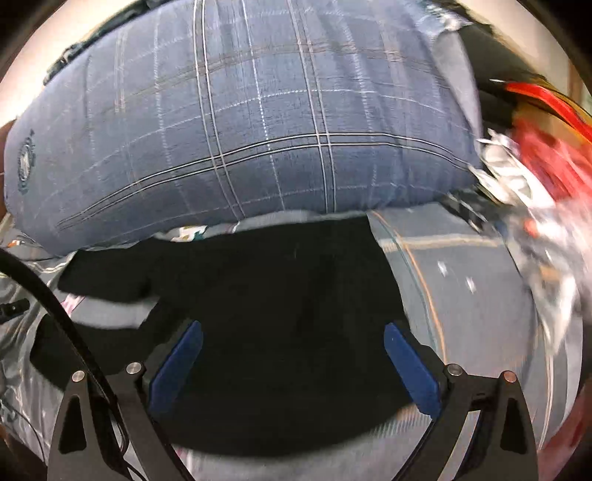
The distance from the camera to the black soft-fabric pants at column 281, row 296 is 8.7 inches.
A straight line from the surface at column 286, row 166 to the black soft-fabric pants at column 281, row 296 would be 8.3 inches long.
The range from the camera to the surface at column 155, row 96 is 9.7 inches.
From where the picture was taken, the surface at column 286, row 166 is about 13.2 inches away.
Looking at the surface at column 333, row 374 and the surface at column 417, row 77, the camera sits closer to the surface at column 333, row 374.
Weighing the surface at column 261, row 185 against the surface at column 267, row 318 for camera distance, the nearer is the surface at column 267, row 318.
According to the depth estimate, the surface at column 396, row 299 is 8.3 inches from the camera.
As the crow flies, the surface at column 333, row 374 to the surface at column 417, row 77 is 18.0 inches.
